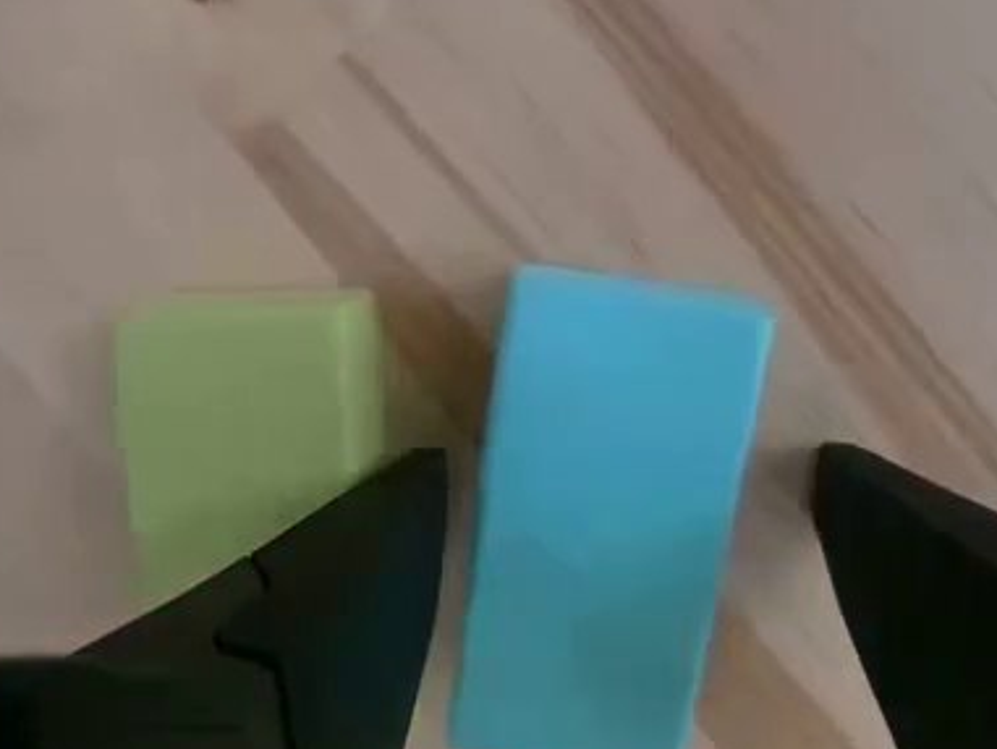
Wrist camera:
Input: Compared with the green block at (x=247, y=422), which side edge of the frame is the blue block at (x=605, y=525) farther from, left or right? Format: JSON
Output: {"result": "left"}
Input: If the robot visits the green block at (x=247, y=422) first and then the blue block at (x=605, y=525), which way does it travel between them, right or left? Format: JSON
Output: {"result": "right"}
